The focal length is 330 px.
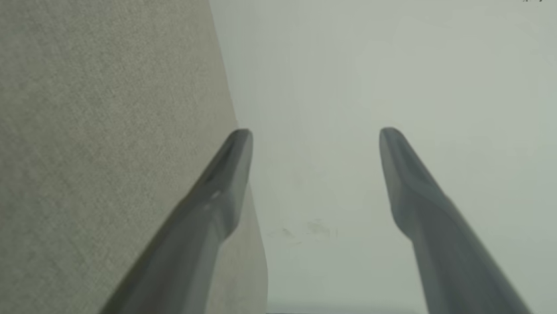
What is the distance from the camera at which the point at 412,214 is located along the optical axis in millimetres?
77

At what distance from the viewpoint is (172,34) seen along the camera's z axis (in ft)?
0.897

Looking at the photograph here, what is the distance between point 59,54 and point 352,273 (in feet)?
3.426

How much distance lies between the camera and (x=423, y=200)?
76 millimetres

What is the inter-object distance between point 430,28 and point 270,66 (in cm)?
31.0

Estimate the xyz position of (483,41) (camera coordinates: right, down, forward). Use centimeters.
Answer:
(37.7, -21.1, 53.0)

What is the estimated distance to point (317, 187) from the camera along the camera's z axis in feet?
2.724

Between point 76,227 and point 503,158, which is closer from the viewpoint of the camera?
point 76,227

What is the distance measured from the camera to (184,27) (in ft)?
0.953

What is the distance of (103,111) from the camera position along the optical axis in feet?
0.668

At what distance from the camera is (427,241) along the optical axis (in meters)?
0.070

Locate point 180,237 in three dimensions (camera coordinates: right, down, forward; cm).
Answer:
(-2.0, 1.7, 7.5)

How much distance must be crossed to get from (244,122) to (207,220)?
64.4 cm

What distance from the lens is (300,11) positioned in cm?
54.9

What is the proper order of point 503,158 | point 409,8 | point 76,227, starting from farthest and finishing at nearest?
point 503,158, point 409,8, point 76,227

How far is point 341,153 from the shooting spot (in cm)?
75.1

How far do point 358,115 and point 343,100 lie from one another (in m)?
0.050

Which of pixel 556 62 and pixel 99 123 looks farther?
pixel 556 62

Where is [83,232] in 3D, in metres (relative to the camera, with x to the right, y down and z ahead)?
(-0.106, 0.041, 0.198)

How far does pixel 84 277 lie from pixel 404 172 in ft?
0.634

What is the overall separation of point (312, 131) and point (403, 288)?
711mm

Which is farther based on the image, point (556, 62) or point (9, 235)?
point (556, 62)

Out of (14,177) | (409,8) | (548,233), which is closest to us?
(14,177)
